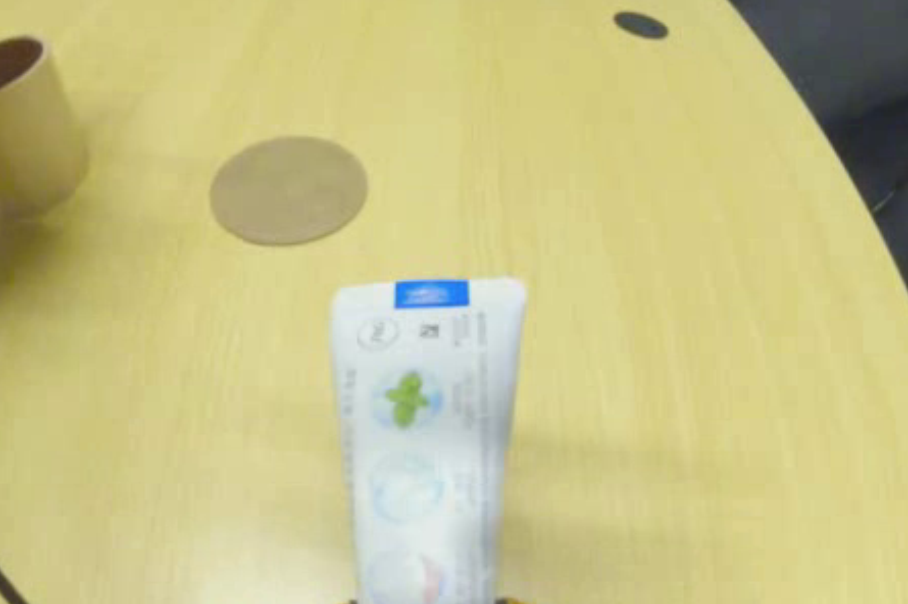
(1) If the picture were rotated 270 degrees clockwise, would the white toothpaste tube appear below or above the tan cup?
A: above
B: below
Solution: A
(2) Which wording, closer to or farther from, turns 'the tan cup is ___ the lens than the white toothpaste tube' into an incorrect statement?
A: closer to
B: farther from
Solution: A
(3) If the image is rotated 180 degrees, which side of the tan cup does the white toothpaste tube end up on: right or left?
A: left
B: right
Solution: A
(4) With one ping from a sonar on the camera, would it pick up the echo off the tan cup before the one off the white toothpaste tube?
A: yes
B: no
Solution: B
